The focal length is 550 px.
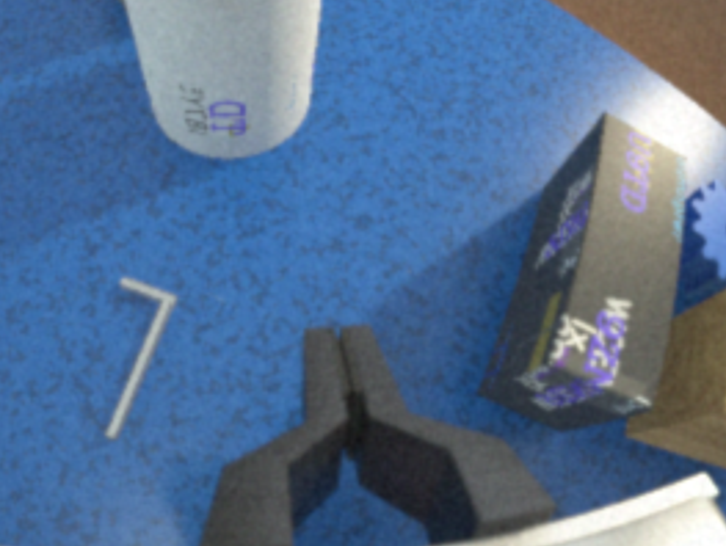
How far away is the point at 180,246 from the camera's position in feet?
0.63

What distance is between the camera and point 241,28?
0.14 metres

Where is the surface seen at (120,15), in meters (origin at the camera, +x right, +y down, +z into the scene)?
(-0.114, -0.123, 0.226)

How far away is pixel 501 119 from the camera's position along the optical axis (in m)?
0.24

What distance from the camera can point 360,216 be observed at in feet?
0.69

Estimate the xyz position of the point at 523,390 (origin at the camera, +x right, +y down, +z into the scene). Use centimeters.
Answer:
(5.1, 3.7, 16.8)

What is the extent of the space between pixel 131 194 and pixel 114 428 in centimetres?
8.9

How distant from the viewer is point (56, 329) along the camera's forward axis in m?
0.17

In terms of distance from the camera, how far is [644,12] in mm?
1632

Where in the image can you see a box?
(594,285)

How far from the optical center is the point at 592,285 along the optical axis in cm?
15.1

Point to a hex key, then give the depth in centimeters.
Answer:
(144,354), 17.3 centimeters

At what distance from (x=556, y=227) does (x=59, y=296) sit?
17.7cm

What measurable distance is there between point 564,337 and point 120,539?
0.481 feet

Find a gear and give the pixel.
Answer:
(713, 249)

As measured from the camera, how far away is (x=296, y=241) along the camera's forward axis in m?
0.20
